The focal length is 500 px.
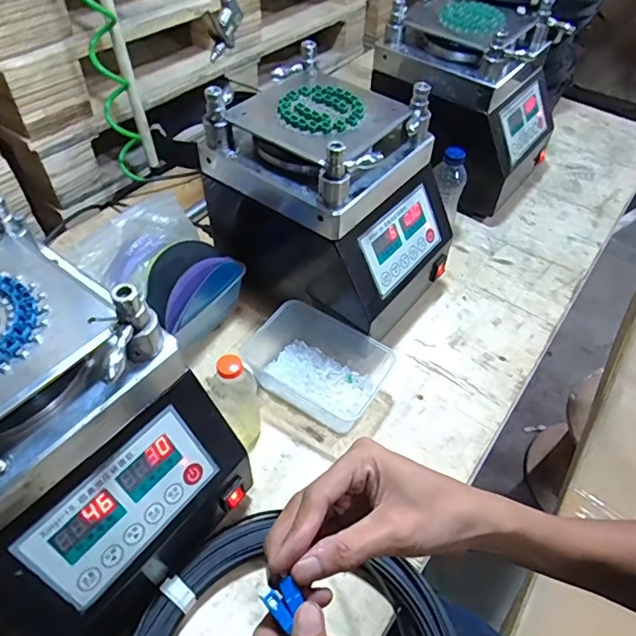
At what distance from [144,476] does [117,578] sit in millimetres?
84

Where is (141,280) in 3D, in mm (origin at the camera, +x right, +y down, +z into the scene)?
(-231, -49, 673)

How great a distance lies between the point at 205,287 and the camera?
2.190 feet

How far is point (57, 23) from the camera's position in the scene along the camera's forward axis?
794mm

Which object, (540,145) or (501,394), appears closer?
(501,394)

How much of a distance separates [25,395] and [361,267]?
375mm

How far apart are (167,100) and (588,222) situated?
0.87 m

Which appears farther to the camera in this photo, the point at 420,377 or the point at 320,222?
the point at 420,377

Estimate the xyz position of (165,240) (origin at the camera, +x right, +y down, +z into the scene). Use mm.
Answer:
(-211, -108, 710)

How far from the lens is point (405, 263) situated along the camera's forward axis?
0.67 m

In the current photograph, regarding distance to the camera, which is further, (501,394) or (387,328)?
(387,328)

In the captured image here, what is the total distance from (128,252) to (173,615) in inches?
17.03

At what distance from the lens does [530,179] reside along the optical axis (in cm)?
100.2

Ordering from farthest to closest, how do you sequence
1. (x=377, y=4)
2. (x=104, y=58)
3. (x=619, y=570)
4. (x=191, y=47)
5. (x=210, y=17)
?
(x=377, y=4) → (x=191, y=47) → (x=104, y=58) → (x=210, y=17) → (x=619, y=570)

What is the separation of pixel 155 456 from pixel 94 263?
312 millimetres

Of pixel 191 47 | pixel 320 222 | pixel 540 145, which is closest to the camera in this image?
pixel 320 222

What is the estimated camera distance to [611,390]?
2.767 feet

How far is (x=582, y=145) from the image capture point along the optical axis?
110.0 centimetres

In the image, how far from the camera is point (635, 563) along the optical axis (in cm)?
33.4

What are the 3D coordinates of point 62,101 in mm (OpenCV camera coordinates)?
(-420, -357, 854)

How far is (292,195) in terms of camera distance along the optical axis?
569 millimetres

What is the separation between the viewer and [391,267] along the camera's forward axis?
2.128 feet

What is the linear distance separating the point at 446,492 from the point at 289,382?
0.37m
